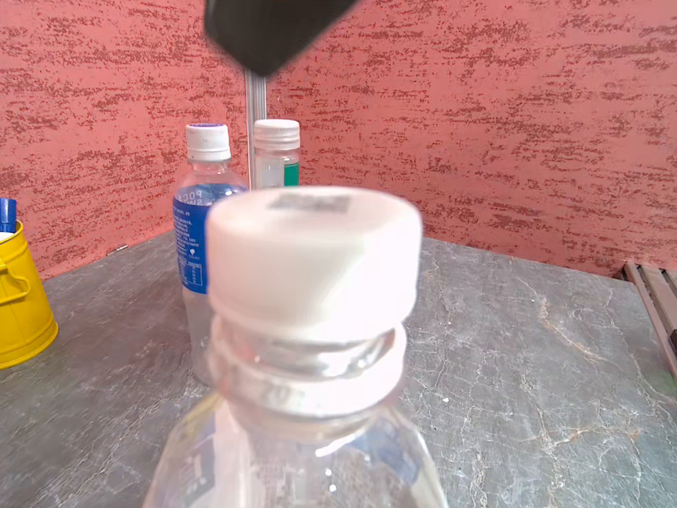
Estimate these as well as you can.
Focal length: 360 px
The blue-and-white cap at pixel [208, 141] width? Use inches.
1.2 in
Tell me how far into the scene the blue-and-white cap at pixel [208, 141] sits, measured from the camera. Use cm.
25.0 cm
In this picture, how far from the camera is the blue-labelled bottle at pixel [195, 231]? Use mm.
262 mm
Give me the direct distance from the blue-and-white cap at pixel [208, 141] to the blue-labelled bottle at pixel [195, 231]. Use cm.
6.0 cm
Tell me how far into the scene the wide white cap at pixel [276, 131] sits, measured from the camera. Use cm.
30.0 cm
